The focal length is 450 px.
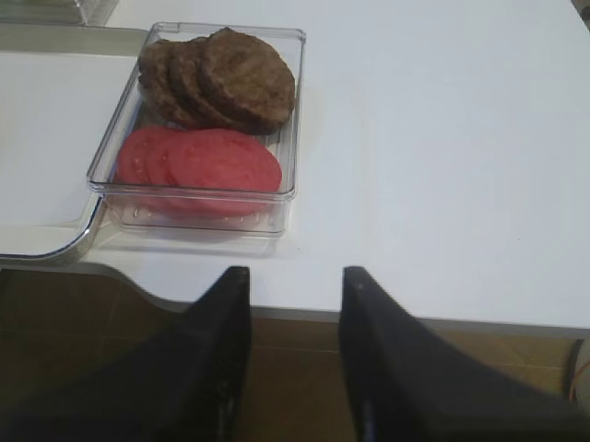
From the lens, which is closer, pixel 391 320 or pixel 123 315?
pixel 391 320

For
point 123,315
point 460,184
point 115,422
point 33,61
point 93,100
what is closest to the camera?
point 115,422

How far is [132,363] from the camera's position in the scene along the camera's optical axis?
0.070 metres

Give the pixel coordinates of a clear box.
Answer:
(286, 199)

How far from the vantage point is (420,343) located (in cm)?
7.8

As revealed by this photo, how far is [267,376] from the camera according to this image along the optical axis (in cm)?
103.3

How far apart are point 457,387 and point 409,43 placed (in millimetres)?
479

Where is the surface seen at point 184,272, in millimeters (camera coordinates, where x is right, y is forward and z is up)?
(-76, 304, -44)

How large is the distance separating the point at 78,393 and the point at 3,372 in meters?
1.181

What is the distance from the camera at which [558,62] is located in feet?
1.558

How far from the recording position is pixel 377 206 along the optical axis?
34.7 centimetres

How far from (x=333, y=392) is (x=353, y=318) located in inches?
39.32

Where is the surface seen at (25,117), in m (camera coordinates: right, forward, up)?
(-0.232, 0.387, 0.076)

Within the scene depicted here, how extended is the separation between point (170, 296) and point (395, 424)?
0.248 metres

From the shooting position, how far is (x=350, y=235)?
0.329 meters

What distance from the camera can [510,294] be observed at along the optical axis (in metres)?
0.304

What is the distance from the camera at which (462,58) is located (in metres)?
0.473

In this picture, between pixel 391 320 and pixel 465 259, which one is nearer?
pixel 391 320
